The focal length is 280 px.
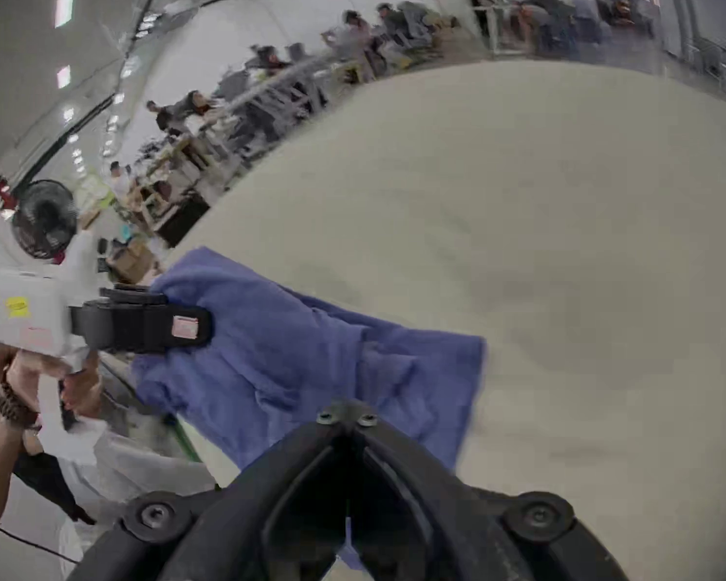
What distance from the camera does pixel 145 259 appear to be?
218.0 centimetres

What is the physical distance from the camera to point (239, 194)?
0.787 meters

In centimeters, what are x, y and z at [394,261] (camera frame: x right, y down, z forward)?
(4.0, -3.7, 35.4)

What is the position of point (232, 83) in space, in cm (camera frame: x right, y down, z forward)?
(-104.0, -169.0, 166.9)

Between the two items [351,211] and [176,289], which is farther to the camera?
[351,211]

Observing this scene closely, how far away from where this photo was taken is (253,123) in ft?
6.826

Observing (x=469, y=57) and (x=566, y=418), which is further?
(x=469, y=57)

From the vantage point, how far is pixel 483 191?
14.56 inches

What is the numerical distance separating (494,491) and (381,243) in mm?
322

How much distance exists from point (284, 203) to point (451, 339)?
0.496 metres

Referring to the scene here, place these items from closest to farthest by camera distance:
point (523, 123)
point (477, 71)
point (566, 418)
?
1. point (566, 418)
2. point (523, 123)
3. point (477, 71)

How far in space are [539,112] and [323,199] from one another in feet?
1.758

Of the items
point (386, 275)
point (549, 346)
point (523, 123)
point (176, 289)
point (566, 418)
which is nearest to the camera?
point (566, 418)

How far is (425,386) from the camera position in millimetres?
244

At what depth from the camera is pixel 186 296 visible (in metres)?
0.274

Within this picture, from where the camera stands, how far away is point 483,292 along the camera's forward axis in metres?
0.278

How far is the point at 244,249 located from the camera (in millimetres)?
534

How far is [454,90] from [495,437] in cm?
93.4

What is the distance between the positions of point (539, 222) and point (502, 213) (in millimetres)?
52

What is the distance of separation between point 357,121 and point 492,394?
86.9cm

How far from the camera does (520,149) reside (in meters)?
0.400

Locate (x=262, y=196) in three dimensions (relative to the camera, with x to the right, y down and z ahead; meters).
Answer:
(-0.267, -0.250, 0.679)

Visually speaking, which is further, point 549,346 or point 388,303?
point 388,303
